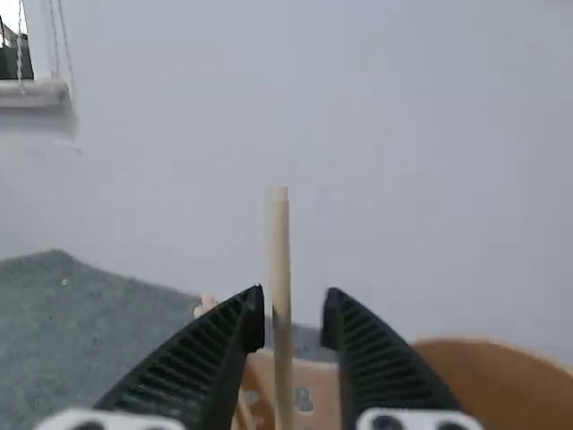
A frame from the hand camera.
Operator: How much further from the camera does the surface at (348, 279) appear to be than the surface at (501, 263)?
A: 14.0 cm
B: 29.5 cm
C: 6.6 cm
D: 3.1 cm
Robot: C: 6.6 cm
Operator: Tell me the distance from the camera to the surface at (461, 236).
A: 38.2 cm
B: 69.4 cm
C: 126.3 cm
D: 229.6 cm
Robot: A: 38.2 cm
Operator: The surface at (69, 55) or the surface at (303, 124): which one is nearer the camera?
A: the surface at (69, 55)
B: the surface at (303, 124)
Robot: B: the surface at (303, 124)
